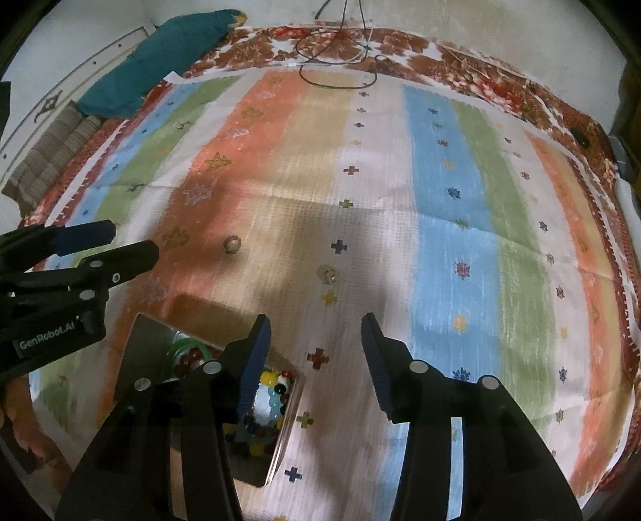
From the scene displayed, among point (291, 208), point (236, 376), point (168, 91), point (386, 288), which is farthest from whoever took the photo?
point (168, 91)

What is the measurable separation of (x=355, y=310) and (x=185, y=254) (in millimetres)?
195

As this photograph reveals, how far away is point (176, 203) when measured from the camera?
282 mm

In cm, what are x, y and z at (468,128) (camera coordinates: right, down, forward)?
(29.5, -26.6, 36.9)

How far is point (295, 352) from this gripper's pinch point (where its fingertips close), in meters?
0.097

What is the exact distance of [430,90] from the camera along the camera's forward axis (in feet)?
1.407

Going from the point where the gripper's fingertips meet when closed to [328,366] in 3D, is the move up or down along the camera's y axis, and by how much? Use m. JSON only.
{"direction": "down", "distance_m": 0.055}

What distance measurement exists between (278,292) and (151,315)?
0.471 feet

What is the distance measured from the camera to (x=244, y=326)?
8.73 inches

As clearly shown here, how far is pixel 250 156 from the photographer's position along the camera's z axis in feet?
1.041

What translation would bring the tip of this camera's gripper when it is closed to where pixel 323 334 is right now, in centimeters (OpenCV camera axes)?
(0.3, 2.9, 8.9)

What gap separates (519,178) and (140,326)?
0.568 meters

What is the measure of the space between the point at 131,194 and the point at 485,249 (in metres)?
0.512

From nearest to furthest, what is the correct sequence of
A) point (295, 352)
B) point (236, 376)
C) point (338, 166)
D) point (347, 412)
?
point (236, 376), point (347, 412), point (295, 352), point (338, 166)

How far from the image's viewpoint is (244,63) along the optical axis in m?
0.500

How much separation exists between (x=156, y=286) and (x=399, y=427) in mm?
283

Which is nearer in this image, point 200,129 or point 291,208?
point 291,208

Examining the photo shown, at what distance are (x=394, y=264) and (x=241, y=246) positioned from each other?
0.534 feet

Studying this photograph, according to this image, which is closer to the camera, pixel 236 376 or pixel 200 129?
pixel 236 376

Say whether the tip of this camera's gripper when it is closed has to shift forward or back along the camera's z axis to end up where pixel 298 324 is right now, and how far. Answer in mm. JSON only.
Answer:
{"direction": "forward", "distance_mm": 94}

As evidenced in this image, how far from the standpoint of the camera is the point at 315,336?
21.8cm

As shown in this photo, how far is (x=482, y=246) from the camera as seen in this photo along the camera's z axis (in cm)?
25.2

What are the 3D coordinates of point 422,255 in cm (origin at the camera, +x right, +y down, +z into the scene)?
(10.9, -0.7, 24.6)

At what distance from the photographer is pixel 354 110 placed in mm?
370

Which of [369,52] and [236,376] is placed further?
[369,52]

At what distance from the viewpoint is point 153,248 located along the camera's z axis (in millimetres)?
120

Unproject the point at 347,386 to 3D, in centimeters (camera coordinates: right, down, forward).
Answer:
(2.5, 10.8, 19.4)
